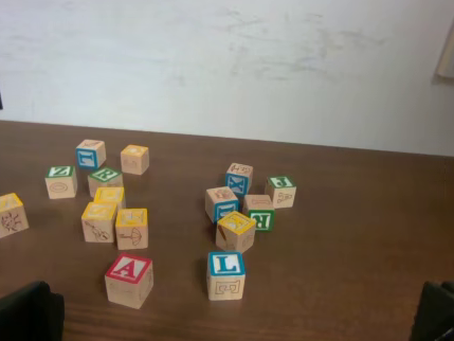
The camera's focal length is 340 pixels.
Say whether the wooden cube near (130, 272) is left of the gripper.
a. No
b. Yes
b
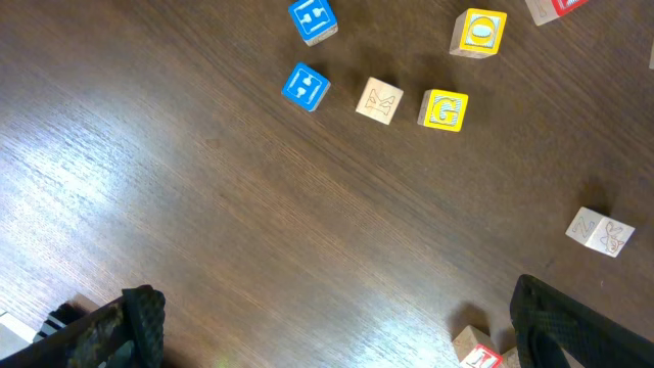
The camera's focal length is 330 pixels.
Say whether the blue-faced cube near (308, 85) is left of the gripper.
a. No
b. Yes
b
